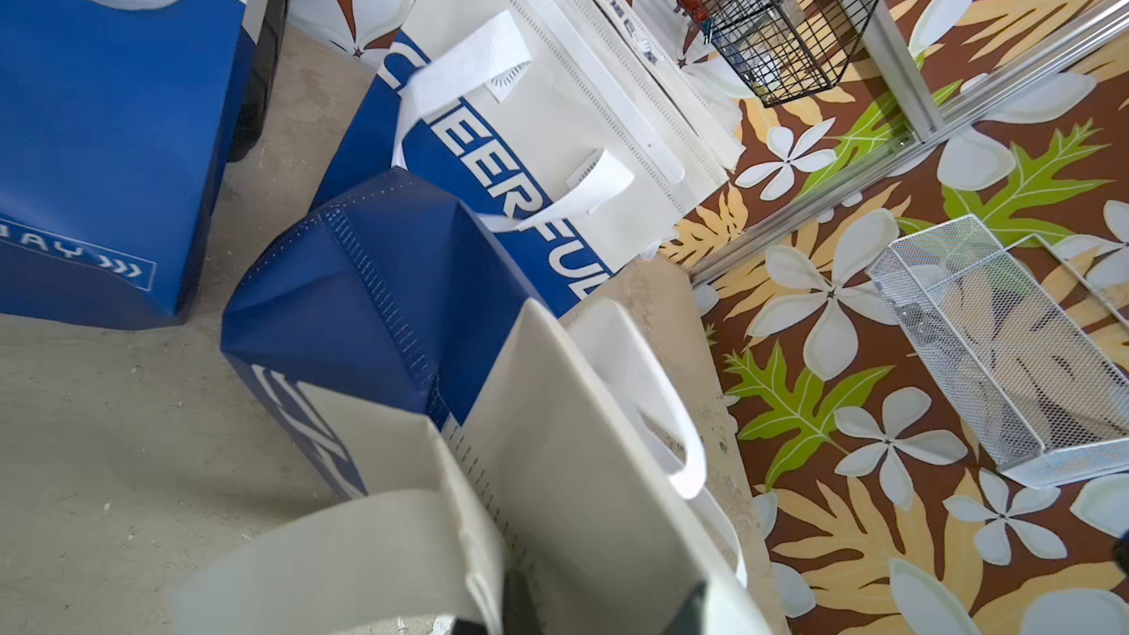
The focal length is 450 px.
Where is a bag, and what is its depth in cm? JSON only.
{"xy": [533, 112], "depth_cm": 26.7}
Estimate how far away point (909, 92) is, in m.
0.601
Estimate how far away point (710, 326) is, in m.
0.904
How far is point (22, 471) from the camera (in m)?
0.231
